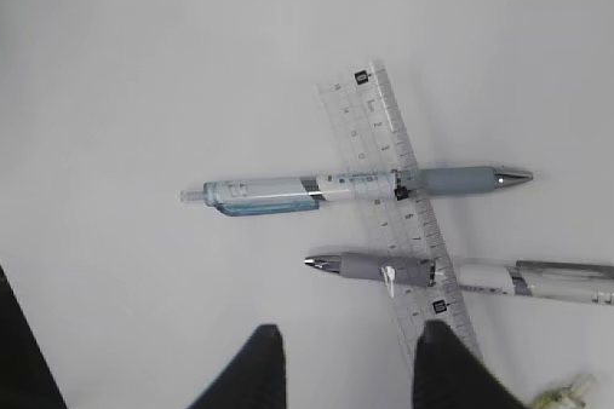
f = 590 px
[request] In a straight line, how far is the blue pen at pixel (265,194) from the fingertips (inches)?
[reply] 6 inches
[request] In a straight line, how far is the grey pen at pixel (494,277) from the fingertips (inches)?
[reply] 6 inches
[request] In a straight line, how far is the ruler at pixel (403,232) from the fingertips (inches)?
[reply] 5 inches
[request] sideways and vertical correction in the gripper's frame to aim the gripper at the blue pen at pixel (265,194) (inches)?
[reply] left: 1 inch and down: 1 inch
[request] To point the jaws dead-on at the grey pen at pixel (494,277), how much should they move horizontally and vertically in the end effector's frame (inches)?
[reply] right: 3 inches and down: 2 inches
